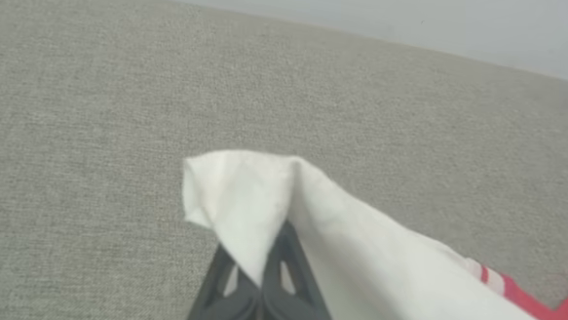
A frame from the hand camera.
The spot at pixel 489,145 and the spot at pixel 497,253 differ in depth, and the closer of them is the spot at pixel 497,253.
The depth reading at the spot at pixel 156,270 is 0.188 meters.
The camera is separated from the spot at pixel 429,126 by 0.328 meters.
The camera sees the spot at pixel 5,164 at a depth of 0.209 meters.
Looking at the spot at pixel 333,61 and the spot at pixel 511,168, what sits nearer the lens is the spot at pixel 511,168.
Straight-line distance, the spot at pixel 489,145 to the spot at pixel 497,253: 0.104 meters.
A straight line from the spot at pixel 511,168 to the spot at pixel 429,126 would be 0.059 meters long.
